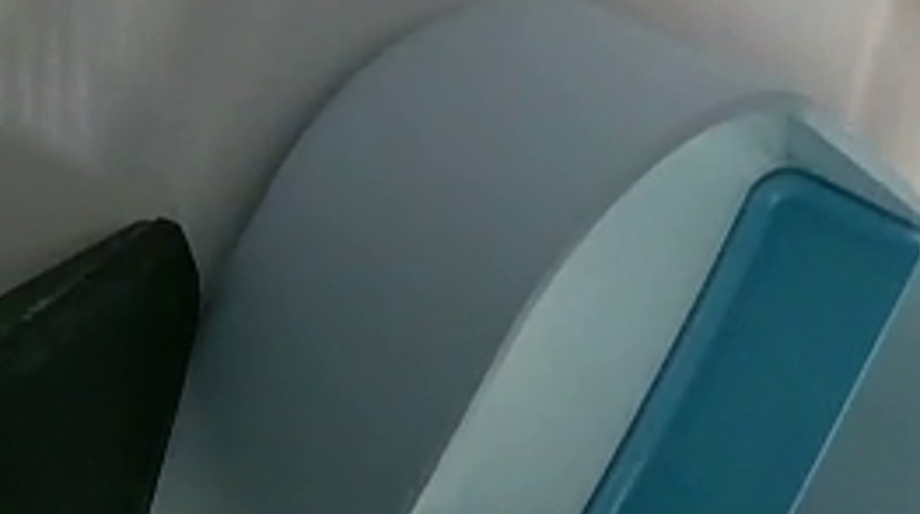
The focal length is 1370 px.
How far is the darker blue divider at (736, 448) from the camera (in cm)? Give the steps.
Actual size ≈ 3.2 cm
Opposite edges: (645, 401), (806, 485)
Apparent size = √((806 − 645)² + (485 − 401)²) = 182 px
Distance from the camera = focal length × actual size ÷ apparent size = 1370 × 3.2 ÷ 182 = 24.1 cm
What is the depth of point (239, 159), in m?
0.151
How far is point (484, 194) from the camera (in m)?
0.139
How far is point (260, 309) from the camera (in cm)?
14.4
